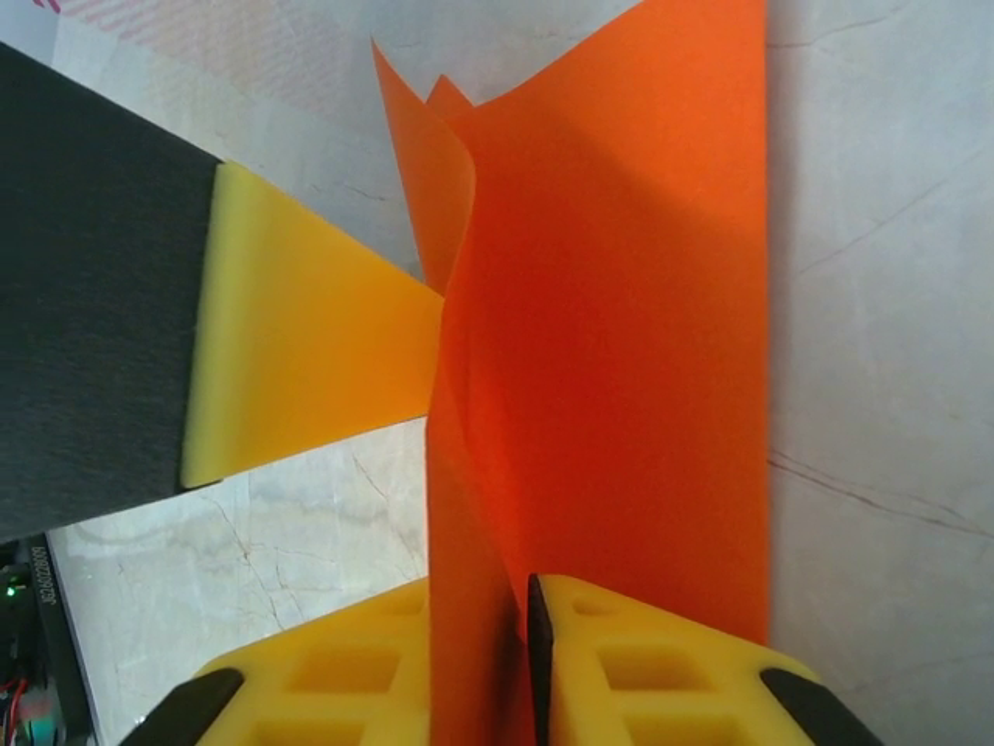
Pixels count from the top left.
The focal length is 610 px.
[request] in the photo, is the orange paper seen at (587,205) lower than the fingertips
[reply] No.
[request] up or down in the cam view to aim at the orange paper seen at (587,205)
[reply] Up.
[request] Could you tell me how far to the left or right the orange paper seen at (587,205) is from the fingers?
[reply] 14 millimetres to the right.
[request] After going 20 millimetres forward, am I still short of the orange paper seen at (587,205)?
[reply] Yes.
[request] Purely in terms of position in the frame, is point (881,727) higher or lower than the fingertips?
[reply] Lower.
